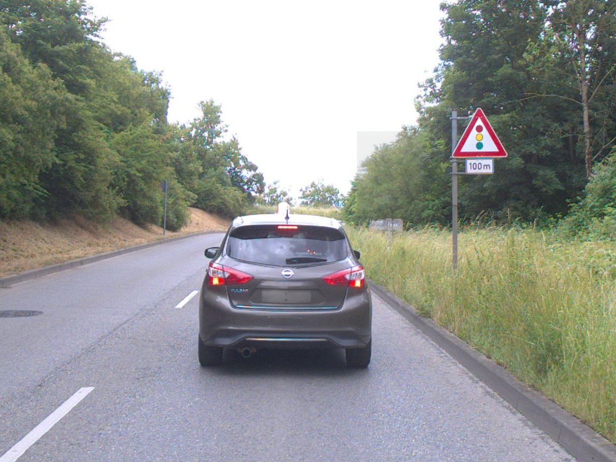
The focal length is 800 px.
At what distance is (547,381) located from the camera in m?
6.57

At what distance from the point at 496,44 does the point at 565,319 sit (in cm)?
3208

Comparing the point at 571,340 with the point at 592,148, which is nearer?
the point at 571,340

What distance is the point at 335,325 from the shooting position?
7.71 m

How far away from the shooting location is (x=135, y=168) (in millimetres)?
35311

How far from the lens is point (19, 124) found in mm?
18028

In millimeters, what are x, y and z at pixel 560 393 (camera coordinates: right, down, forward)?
(1968, 1206, 6252)

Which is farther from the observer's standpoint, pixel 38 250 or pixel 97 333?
pixel 38 250

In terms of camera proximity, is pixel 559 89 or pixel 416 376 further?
pixel 559 89

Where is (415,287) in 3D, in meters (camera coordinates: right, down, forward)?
(1.59, 0.79, 11.86)

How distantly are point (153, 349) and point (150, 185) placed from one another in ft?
90.7

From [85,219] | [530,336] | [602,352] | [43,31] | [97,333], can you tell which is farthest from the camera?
[85,219]

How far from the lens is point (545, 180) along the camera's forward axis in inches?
1215

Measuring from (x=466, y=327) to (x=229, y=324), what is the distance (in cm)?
322

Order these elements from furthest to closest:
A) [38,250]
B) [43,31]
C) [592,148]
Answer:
[592,148] > [43,31] > [38,250]

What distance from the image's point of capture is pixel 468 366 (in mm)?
8415

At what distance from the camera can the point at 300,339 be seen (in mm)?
7670

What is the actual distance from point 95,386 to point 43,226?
21.9 m

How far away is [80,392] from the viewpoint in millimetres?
6941

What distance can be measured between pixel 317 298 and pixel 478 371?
188cm

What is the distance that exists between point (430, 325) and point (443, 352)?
1.57m

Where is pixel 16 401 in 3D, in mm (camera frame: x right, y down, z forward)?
(-2370, 1318, 6583)

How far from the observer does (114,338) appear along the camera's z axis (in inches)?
391
